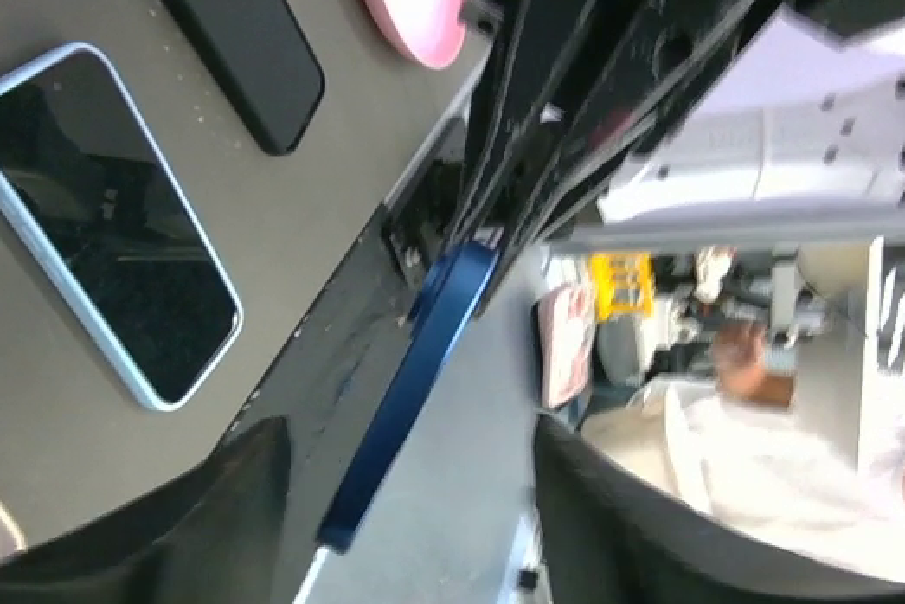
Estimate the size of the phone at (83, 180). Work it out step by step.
Physical span ≈ 15.1 cm
Edges: (12, 73), (210, 371)
Span in the image = sqrt((210 - 12)^2 + (371 - 73)^2) = 358 px
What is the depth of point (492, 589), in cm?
73.8
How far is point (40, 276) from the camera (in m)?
0.265
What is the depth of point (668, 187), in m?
0.487
